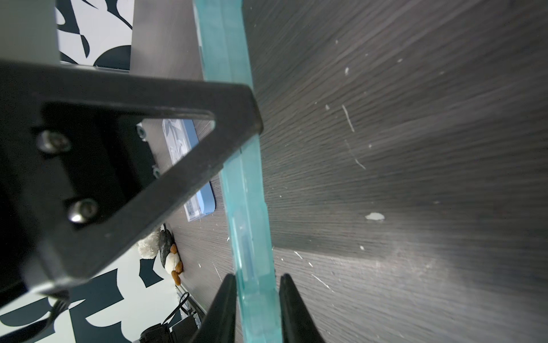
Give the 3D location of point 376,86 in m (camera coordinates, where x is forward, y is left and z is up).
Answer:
(0.100, -0.059, 0.042)

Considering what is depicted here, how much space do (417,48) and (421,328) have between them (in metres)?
0.133

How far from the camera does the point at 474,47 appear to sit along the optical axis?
7.2 cm

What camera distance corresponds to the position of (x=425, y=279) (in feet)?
0.323

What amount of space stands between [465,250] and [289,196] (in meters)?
0.108

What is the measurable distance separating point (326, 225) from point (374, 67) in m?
0.099

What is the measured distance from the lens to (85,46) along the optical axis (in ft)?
1.929

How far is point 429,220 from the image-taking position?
93mm

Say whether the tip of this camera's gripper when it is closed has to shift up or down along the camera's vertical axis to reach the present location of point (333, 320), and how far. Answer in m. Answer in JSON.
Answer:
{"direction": "down", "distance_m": 0.059}

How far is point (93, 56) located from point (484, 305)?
3.095 feet

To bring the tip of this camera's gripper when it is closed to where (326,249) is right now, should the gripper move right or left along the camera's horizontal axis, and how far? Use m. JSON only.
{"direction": "right", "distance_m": 0.047}

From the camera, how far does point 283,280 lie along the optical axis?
87 millimetres

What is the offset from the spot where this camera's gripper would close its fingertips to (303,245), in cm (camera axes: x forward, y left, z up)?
(7.1, -3.3, -0.8)

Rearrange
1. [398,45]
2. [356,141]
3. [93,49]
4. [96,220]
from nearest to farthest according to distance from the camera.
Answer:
1. [96,220]
2. [398,45]
3. [356,141]
4. [93,49]

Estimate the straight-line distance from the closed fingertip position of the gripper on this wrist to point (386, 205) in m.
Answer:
0.077

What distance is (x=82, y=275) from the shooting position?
0.061 metres

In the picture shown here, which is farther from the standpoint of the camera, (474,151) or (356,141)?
(356,141)

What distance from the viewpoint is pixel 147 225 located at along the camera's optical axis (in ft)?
0.222

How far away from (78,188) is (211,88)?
0.174ft

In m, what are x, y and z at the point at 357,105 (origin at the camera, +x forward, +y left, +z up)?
(0.109, -0.053, 0.036)

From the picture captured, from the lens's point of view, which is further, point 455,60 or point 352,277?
point 352,277

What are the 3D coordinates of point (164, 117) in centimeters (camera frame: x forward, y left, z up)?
(6.9, 3.6, 1.9)

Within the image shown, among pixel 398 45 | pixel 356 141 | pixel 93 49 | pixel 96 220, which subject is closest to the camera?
pixel 96 220

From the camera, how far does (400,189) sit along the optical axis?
0.100 m

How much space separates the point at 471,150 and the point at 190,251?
526mm

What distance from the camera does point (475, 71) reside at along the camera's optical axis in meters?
0.073

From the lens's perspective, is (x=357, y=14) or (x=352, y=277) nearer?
(x=357, y=14)
